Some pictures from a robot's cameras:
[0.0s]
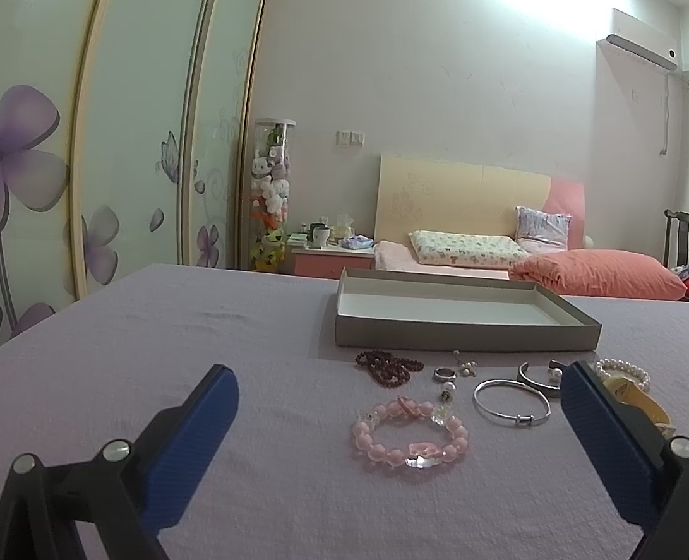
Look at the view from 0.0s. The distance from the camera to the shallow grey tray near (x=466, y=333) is 40.1cm.
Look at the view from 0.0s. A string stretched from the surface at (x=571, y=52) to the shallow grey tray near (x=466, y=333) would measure 282.8cm.
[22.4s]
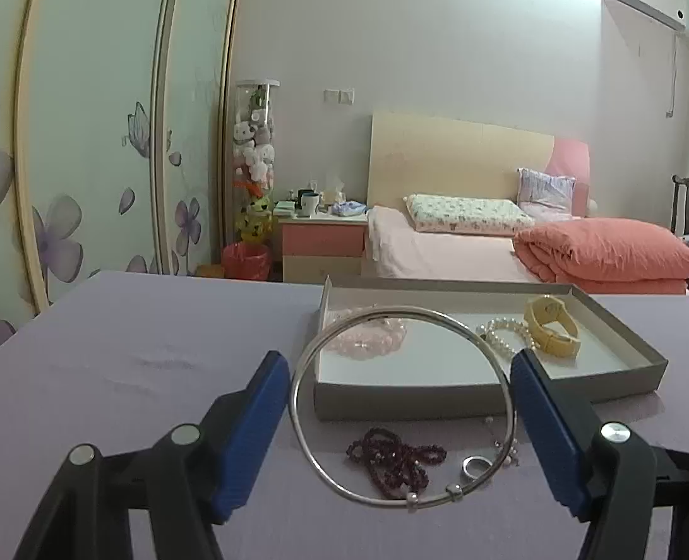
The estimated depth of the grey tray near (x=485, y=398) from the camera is 26.6cm.
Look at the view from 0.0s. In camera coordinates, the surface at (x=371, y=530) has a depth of 18.4cm.
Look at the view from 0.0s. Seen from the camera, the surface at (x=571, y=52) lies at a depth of 210.4cm.
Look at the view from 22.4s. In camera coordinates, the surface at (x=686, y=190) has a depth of 184.0cm.
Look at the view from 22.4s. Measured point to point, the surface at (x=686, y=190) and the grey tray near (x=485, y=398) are 280.4cm apart.
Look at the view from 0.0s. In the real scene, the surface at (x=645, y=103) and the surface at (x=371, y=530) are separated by 344.8cm, point to point.
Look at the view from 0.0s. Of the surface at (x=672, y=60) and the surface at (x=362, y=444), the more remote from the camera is the surface at (x=672, y=60).
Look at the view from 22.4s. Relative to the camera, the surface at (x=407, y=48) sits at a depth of 196.9cm.
